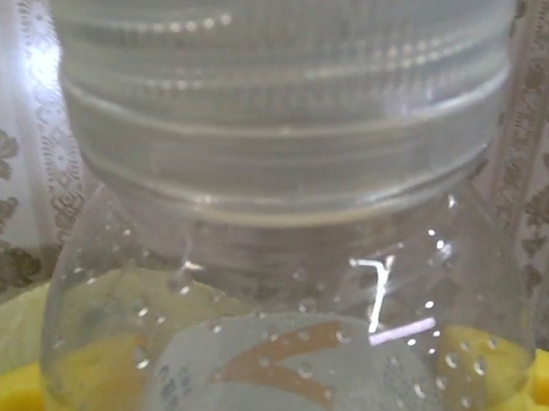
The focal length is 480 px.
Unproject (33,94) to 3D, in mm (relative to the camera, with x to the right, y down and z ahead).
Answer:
(-228, -105, 443)

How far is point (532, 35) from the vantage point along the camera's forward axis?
0.56 meters

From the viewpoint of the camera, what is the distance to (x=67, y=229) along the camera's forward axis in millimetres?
510

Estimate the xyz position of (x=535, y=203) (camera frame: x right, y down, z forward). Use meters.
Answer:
(0.377, -0.003, 0.678)

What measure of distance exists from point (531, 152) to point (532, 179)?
0.141 ft

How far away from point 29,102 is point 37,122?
0.064ft

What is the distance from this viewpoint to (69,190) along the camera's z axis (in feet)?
1.61

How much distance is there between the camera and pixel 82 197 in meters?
0.50

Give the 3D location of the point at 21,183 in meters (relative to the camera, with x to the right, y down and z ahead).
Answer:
(-0.254, -0.023, 0.475)

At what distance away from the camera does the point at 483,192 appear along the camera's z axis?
0.64 metres

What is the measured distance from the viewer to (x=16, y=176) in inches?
18.57

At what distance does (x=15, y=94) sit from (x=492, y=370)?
0.48 metres

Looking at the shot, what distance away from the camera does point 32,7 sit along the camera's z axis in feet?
1.35

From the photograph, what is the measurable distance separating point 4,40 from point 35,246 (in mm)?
211

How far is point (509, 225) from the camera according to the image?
68.2 centimetres

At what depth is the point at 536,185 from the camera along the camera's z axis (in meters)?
0.66
